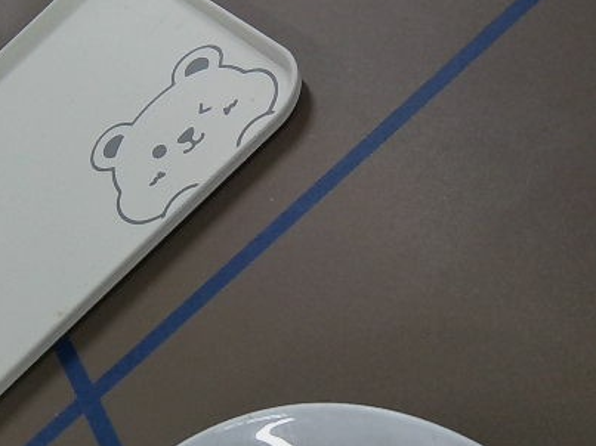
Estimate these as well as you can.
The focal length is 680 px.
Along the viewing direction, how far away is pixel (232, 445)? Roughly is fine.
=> approximately 237 millimetres
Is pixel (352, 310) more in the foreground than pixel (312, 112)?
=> yes
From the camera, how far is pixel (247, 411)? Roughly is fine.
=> approximately 286 millimetres
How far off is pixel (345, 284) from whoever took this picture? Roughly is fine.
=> approximately 300 millimetres
